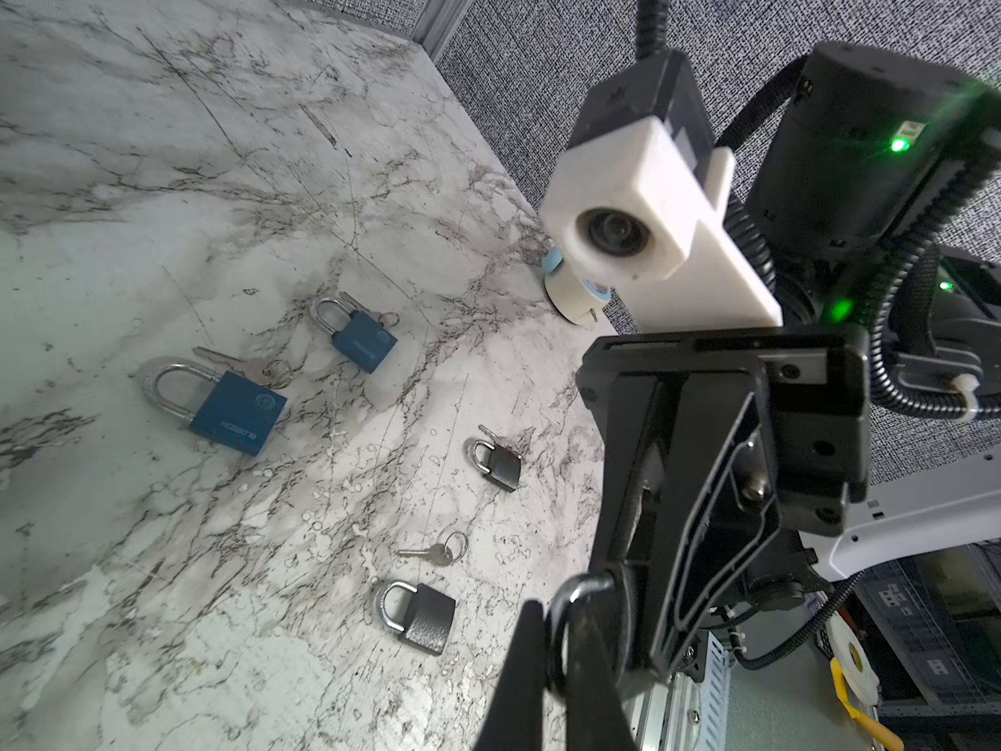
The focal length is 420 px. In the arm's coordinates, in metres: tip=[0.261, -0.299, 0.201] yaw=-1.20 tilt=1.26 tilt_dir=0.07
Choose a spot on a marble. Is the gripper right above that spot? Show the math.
Marble: pixel (197, 163)
Going straight down, the gripper lands at: (272, 694)
Gap right in the picture: about -0.155 m
Gap up in the picture: about 0.283 m
Picture right, in the arm's axes = (cos(yaw), sin(yaw)) = (cos(-1.20), sin(-1.20)) = (0.362, -0.932)
Picture up, in the arm's axes = (-sin(yaw), cos(yaw)) = (0.932, 0.362)
Move = gap right * picture right + gap up * picture up = -0.155 * (0.362, -0.932) + 0.283 * (0.932, 0.362) = (0.208, 0.247) m
Goal = tip + move = (0.261, -0.299) + (0.208, 0.247) = (0.469, -0.052) m
Length of the move = sqrt(0.208^2 + 0.247^2) = 0.323 m
Lined up (within 0.02 m)? 0.323 >= 0.02, so no
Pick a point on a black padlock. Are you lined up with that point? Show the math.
Black padlock: pixel (426, 619)
Going straight down, the gripper lands at: (272, 694)
Gap right in the picture: about 0.072 m
Gap up in the picture: about 0.039 m
Picture right, in the arm's axes = (cos(yaw), sin(yaw)) = (cos(-1.20), sin(-1.20)) = (0.362, -0.932)
Picture up, in the arm's axes = (-sin(yaw), cos(yaw)) = (0.932, 0.362)
Move = gap right * picture right + gap up * picture up = 0.072 * (0.362, -0.932) + 0.039 * (0.932, 0.362) = (0.062, -0.053) m
Goal = tip + move = (0.261, -0.299) + (0.062, -0.053) = (0.323, -0.352) m
Length of the move = sqrt(0.062^2 + (-0.053)^2) = 0.082 m
Lined up (within 0.02 m)? 0.082 >= 0.02, so no
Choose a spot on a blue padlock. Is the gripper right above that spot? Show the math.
Blue padlock: pixel (238, 413)
Going straight down, the gripper lands at: (272, 694)
Gap right in the picture: about -0.064 m
Gap up in the picture: about 0.118 m
Picture right, in the arm's axes = (cos(yaw), sin(yaw)) = (cos(-1.20), sin(-1.20)) = (0.362, -0.932)
Picture up, in the arm's axes = (-sin(yaw), cos(yaw)) = (0.932, 0.362)
Move = gap right * picture right + gap up * picture up = -0.064 * (0.362, -0.932) + 0.118 * (0.932, 0.362) = (0.087, 0.102) m
Goal = tip + move = (0.261, -0.299) + (0.087, 0.102) = (0.348, -0.197) m
Length of the move = sqrt(0.087^2 + 0.102^2) = 0.134 m
Lined up (within 0.02 m)? 0.134 >= 0.02, so no
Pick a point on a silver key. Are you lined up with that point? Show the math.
Silver key: pixel (264, 371)
Going straight down, the gripper lands at: (272, 694)
Gap right in the picture: about -0.063 m
Gap up in the picture: about 0.155 m
Picture right, in the arm's axes = (cos(yaw), sin(yaw)) = (cos(-1.20), sin(-1.20)) = (0.362, -0.932)
Picture up, in the arm's axes = (-sin(yaw), cos(yaw)) = (0.932, 0.362)
Move = gap right * picture right + gap up * picture up = -0.063 * (0.362, -0.932) + 0.155 * (0.932, 0.362) = (0.122, 0.115) m
Goal = tip + move = (0.261, -0.299) + (0.122, 0.115) = (0.383, -0.184) m
Length of the move = sqrt(0.122^2 + 0.115^2) = 0.168 m
Lined up (within 0.02 m)? 0.168 >= 0.02, so no
